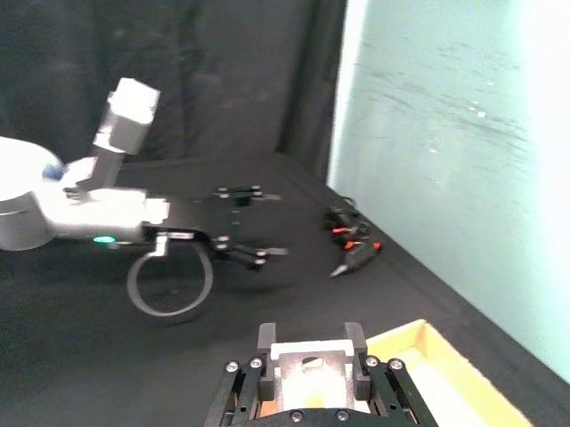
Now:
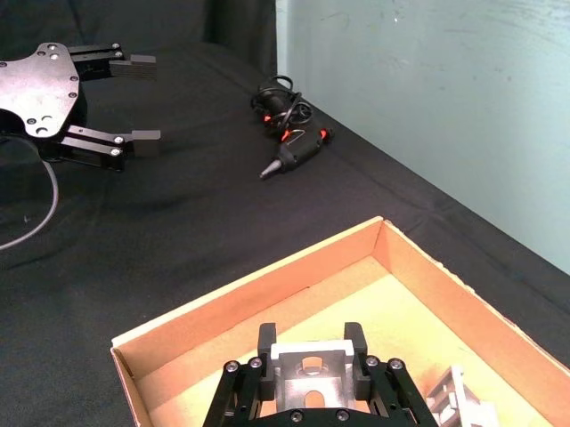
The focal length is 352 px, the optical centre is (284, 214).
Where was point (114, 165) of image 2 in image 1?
[253, 268]
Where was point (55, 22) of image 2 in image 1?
[171, 132]
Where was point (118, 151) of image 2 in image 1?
[261, 262]
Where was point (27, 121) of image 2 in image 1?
[211, 239]
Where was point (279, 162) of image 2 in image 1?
[345, 266]
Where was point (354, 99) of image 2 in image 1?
[394, 204]
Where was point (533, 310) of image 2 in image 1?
[537, 404]
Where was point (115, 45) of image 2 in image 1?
[254, 187]
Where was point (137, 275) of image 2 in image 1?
[251, 340]
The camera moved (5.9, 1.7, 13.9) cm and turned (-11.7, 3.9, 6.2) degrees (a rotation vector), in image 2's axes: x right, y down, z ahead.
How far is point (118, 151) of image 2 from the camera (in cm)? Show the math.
In image 1: (261, 262)
Lens distortion: small
Without the rotation = (261, 262) rotated by (11.7, -3.9, -6.2) degrees = (238, 193)
Parallax in x = 238 − 118 = 120 px
Pixels from centre = 238 − 284 = -46 px
Depth = (focal length × move right − pixels from centre × move ahead) ÷ parallax = (352 × 5.9 − (-46) × 13.9) ÷ 120 = (2076.8 − (-639.4)) ÷ 120 = 2716.2 ÷ 120 = 22.6 cm
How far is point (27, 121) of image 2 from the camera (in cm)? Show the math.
In image 1: (211, 239)
Lens distortion: small
Without the rotation = (211, 239) rotated by (11.7, -3.9, -6.2) degrees = (184, 176)
Parallax in x = 184 − 27 = 157 px
Pixels from centre = 184 − 284 = -100 px
Depth = (focal length × move right − pixels from centre × move ahead) ÷ parallax = (352 × 5.9 − (-100) × 13.9) ÷ 157 = (2076.8 − (-1390)) ÷ 157 = 3466.8 ÷ 157 = 22.1 cm
